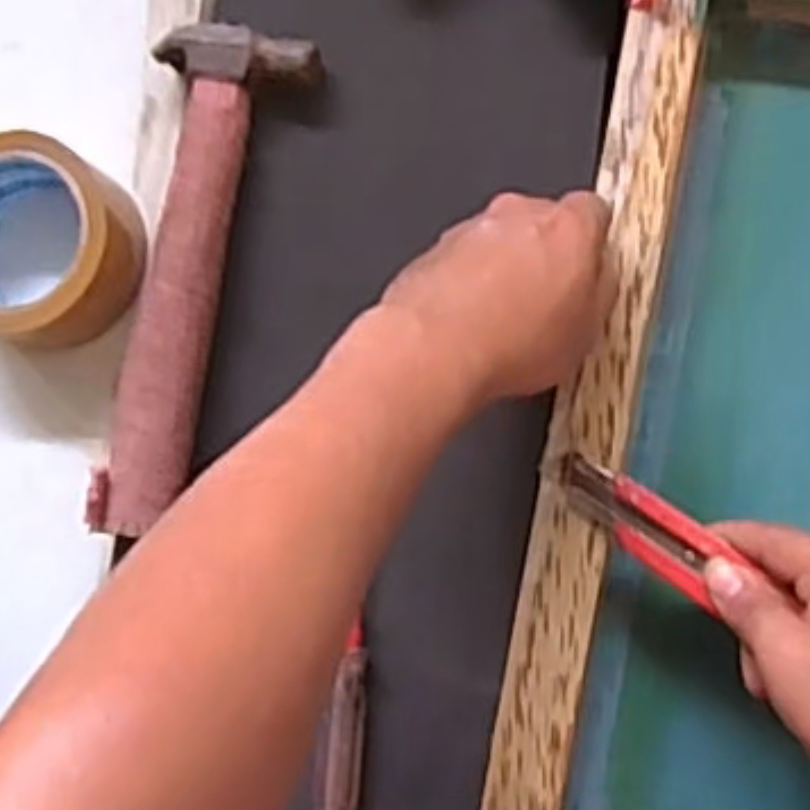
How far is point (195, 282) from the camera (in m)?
0.62
